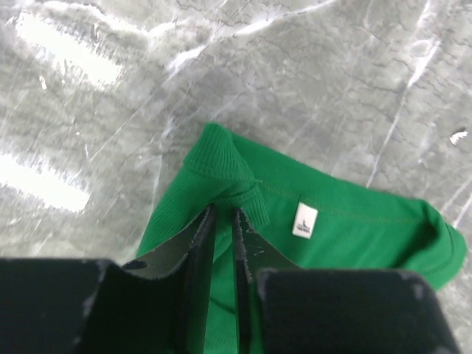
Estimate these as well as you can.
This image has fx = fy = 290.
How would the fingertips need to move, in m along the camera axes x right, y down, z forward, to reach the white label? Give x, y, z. 0.049, 0.006, 0.026
